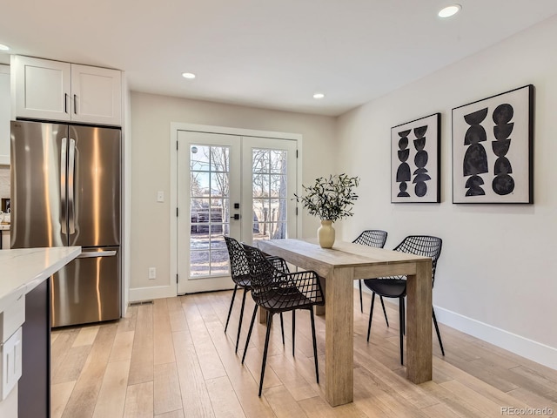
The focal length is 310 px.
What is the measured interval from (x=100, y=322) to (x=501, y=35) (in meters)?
4.14

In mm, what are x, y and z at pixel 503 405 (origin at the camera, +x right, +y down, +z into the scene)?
(1241, 1083, 1729)

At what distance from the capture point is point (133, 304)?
347 centimetres

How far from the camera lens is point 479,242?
2621 mm

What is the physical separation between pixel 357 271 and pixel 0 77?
11.6ft

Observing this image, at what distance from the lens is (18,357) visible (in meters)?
0.80

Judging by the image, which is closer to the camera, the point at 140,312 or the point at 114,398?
the point at 114,398

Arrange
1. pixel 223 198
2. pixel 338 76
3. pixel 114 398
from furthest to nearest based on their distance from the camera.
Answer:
pixel 223 198 > pixel 338 76 > pixel 114 398

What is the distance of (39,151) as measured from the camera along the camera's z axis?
2.69 metres

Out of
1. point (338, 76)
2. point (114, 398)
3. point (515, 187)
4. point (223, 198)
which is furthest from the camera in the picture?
point (223, 198)

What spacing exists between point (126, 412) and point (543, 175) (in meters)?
3.02

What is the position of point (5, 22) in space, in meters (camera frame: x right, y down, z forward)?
(-1.95, -1.33, 2.24)

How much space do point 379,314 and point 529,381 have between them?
1.33m

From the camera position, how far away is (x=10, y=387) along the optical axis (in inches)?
28.9

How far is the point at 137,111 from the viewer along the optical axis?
3576mm

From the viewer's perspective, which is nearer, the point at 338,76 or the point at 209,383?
the point at 209,383

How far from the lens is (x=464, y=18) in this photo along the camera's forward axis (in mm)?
2168

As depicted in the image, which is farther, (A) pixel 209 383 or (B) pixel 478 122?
(B) pixel 478 122

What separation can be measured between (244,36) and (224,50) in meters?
0.31

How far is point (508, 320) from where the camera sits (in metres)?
2.41

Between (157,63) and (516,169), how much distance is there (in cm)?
310

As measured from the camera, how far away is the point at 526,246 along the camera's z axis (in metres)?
2.30

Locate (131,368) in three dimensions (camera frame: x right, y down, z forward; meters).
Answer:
(-0.99, 1.08, 2.12)
